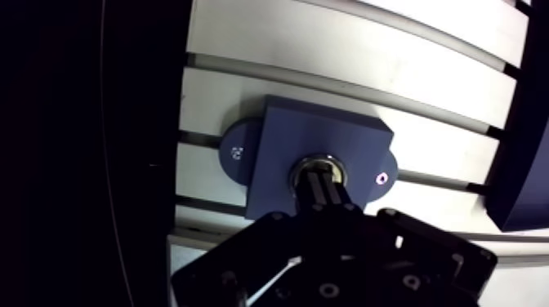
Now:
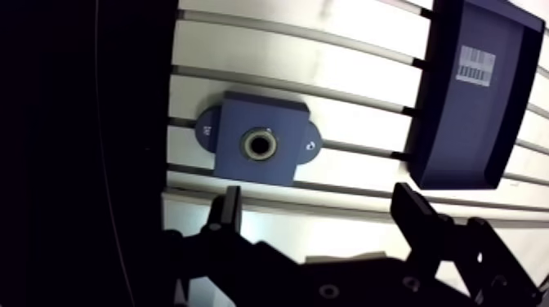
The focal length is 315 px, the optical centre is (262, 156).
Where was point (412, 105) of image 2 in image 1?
[501, 126]
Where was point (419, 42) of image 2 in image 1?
[514, 44]
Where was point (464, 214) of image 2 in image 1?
[527, 251]
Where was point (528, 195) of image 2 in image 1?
out of view
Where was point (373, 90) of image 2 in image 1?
[462, 103]
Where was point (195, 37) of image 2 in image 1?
[224, 13]
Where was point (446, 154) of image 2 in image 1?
[526, 185]
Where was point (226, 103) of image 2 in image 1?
[271, 113]
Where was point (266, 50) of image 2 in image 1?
[327, 37]
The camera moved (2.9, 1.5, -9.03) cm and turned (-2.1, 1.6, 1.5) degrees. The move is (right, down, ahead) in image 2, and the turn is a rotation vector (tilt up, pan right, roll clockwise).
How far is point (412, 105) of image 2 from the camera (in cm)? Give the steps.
In image 1: (501, 126)
Lens distortion: too large to triangulate
Depth: about 28.5 cm
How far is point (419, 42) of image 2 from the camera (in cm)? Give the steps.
In image 1: (514, 44)
Lens distortion: too large to triangulate
Depth: about 25.6 cm
